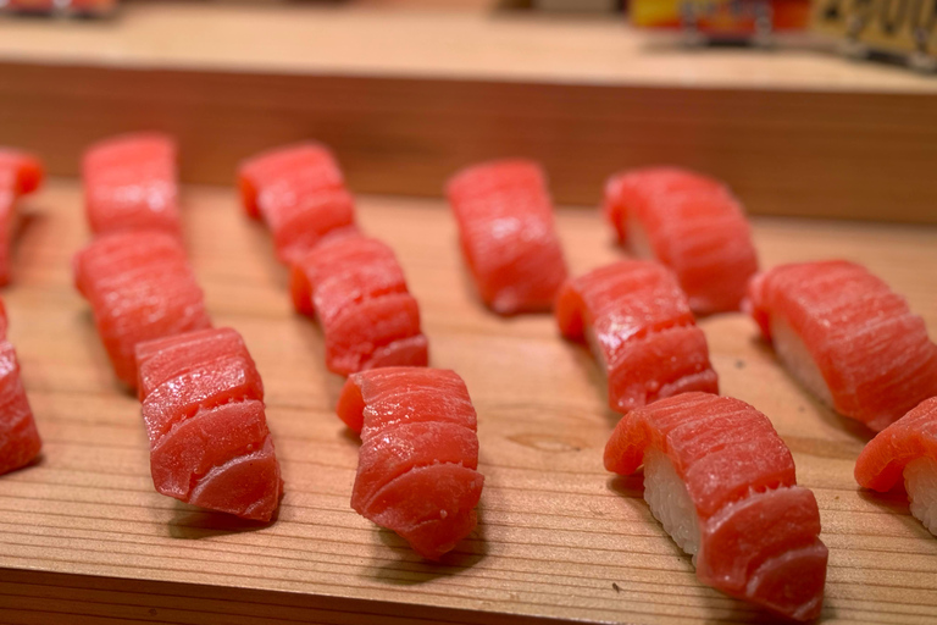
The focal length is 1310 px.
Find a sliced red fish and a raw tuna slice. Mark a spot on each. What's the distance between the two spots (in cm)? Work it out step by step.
Sliced red fish: at (210, 424), depth ≈ 33.3 cm
Raw tuna slice: at (727, 498), depth ≈ 31.1 cm
Offset across the image ≈ 12.8 cm
Depth offset = 33.3 − 31.1 = 2.2 cm
Distance = √(offset across the image² + depth offset²) = √(12.8² + 2.2²) = 13.0 cm
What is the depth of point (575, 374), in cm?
40.1
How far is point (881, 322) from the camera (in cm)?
36.3
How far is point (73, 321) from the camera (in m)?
0.42
